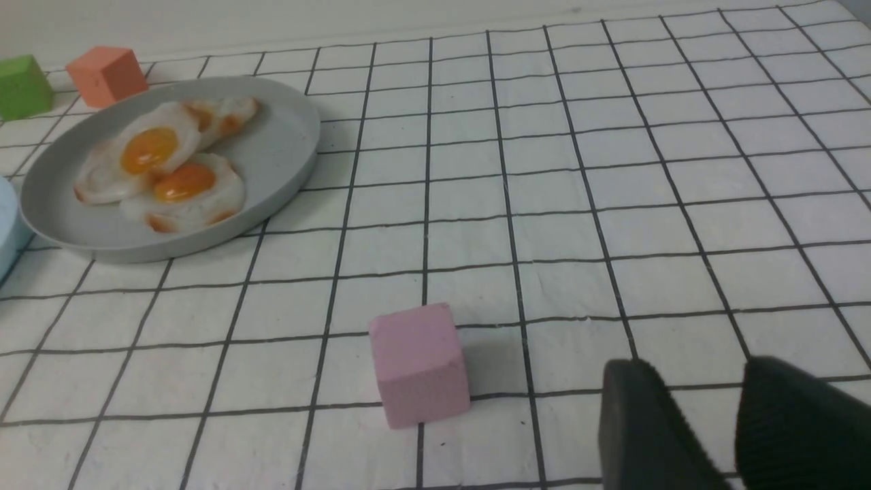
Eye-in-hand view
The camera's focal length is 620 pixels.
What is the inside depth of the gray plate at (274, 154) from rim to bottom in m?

0.017 metres

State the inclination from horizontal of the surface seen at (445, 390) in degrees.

89°

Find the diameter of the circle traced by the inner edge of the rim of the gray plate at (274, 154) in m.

0.180 metres

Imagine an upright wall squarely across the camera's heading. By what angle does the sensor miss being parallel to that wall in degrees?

42°

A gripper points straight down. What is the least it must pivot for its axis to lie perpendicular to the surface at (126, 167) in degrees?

19°

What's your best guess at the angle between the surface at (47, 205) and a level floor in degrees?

38°

